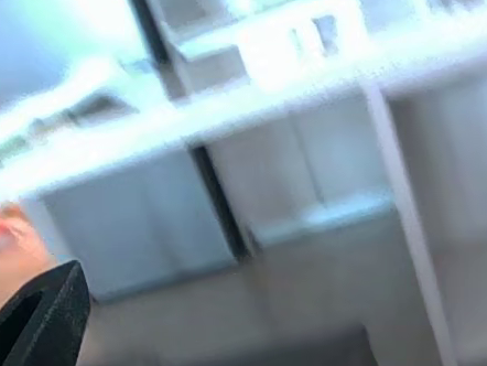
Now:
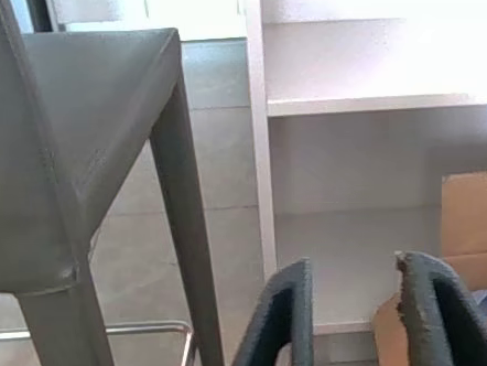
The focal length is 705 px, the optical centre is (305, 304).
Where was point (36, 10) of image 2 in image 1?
[226, 226]
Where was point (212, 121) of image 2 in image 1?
[399, 300]
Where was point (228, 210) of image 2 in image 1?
out of view
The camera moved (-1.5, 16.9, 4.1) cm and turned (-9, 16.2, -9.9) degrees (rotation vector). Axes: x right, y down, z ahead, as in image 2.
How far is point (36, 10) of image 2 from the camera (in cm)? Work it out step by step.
Same point in image 1: (226, 226)
Lens distortion: small
With the camera's turn undone = (226, 226) rotated by (9, -16.2, 9.9) degrees = (33, 68)
Parallax in y = 68 - 10 = 58 px
Pixels from centre = 68 - 304 = -236 px
Depth = (focal length * move down - pixels from centre * move ahead) / parallax = (705 * 16.9 - (-236) * 4.1) / 58 = (11914.5 - (-967.6)) / 58 = 12882.1 / 58 = 222.1 cm
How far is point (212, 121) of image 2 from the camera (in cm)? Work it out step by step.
Same point in image 1: (399, 300)
Lens distortion: small
With the camera's turn undone = (399, 300) rotated by (9, -16.2, 9.9) degrees = (208, 187)
Parallax in y = 187 - 121 = 66 px
Pixels from centre = 187 - 304 = -117 px
Depth = (focal length * move down - pixels from centre * move ahead) / parallax = (705 * 16.9 - (-117) * 4.1) / 66 = (11914.5 - (-479.7)) / 66 = 12394.2 / 66 = 187.8 cm
